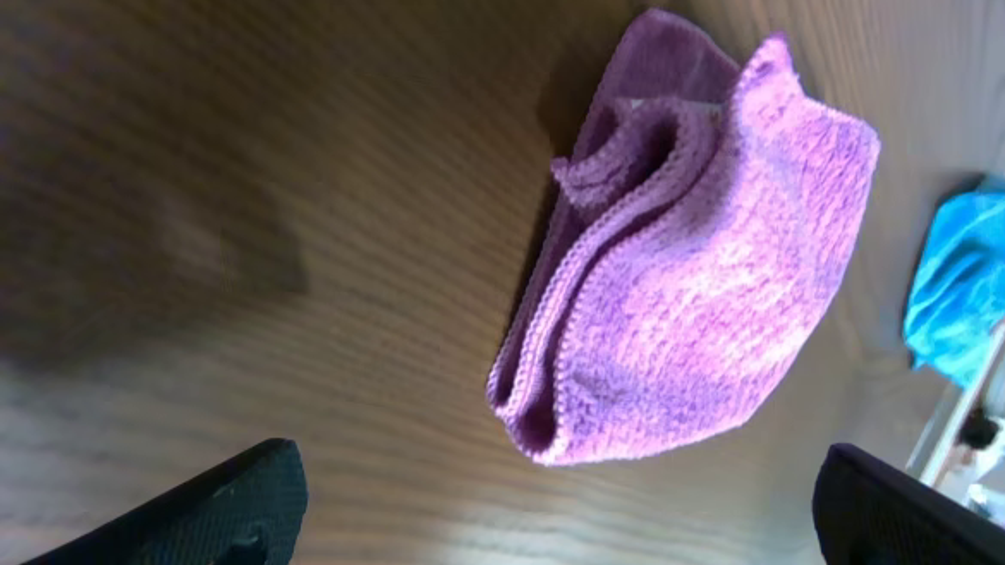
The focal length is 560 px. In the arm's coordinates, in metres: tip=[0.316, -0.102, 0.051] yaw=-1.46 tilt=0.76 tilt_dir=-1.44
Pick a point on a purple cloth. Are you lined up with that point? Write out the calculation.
Purple cloth: pixel (715, 170)
Spot straight below the gripper: (371, 326)
Offset right in the image ≈ 0.062 m
Offset up in the image ≈ 0.039 m
Image right, in the arm's axes = (cos(yaw), sin(yaw)) = (cos(-1.46), sin(-1.46)) = (0.111, -0.994)
Image up, in the arm's axes = (-sin(yaw), cos(yaw)) = (0.994, 0.111)
Move = offset right * image right + offset up * image up = 0.062 * (0.111, -0.994) + 0.039 * (0.994, 0.111) = (0.046, -0.057) m
Target = tip + move = (0.316, -0.102) + (0.046, -0.057) = (0.362, -0.159) m
Length of the move = sqrt(0.046^2 + (-0.057)^2) = 0.073 m
Lined up (within 0.02 m)? 0.073 >= 0.02, so no
